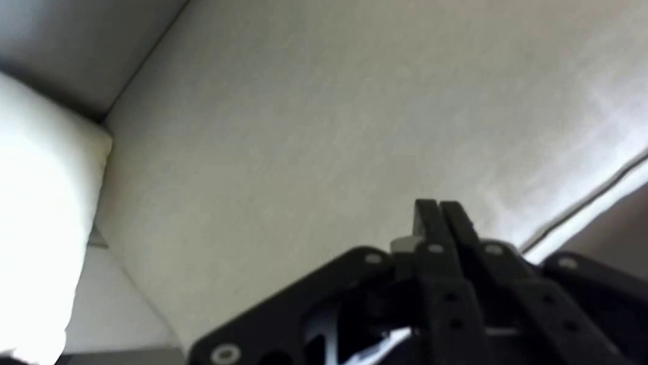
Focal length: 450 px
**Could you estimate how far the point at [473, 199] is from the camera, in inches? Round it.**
~15 inches

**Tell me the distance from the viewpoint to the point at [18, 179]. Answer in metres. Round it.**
~0.42 metres

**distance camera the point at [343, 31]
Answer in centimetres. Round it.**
~40 centimetres

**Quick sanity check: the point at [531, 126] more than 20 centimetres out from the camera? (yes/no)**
Yes

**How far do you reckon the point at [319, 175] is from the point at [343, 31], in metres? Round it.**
~0.13 metres

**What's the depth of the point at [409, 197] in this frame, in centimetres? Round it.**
~40 centimetres

